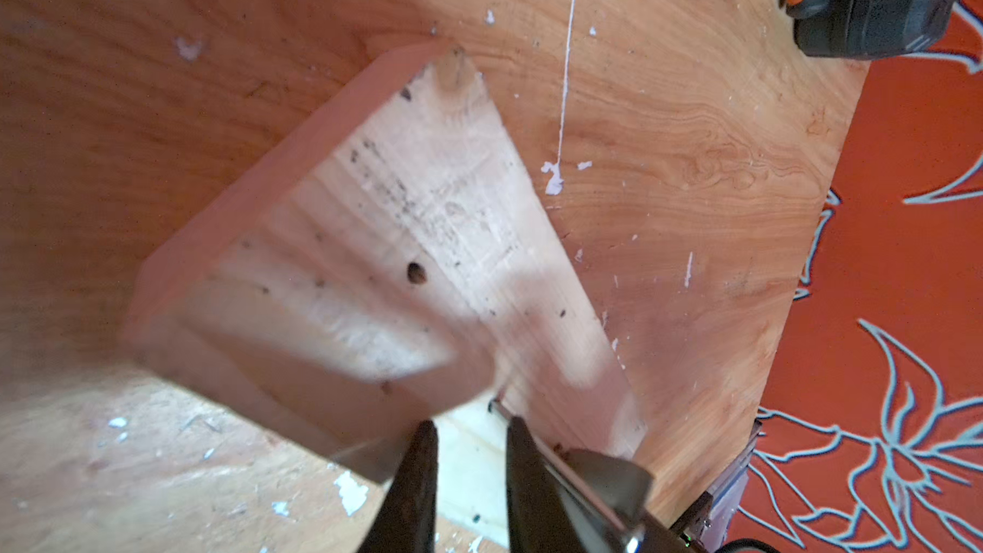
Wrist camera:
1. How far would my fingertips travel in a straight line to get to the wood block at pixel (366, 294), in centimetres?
4.8 centimetres
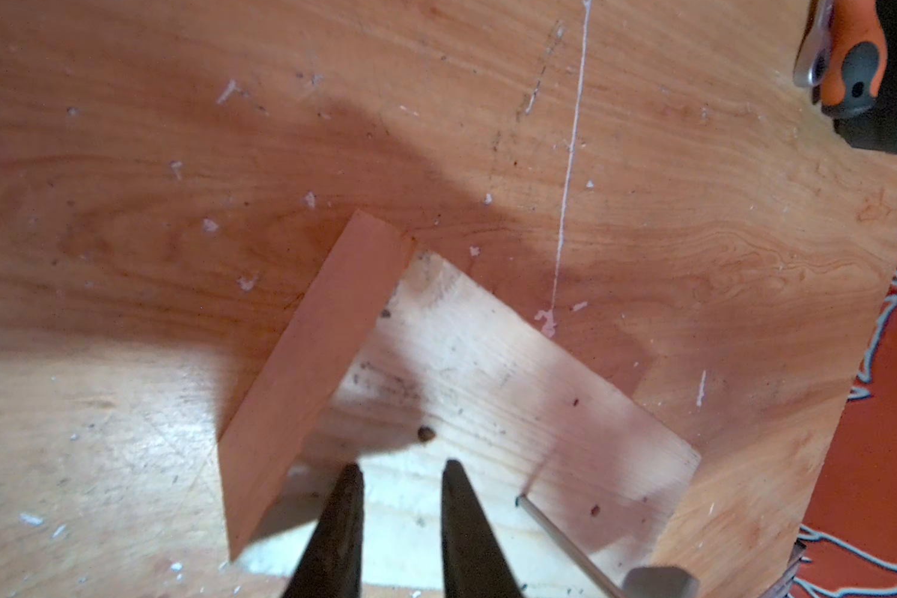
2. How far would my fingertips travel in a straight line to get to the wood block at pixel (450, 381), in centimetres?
2.5 centimetres
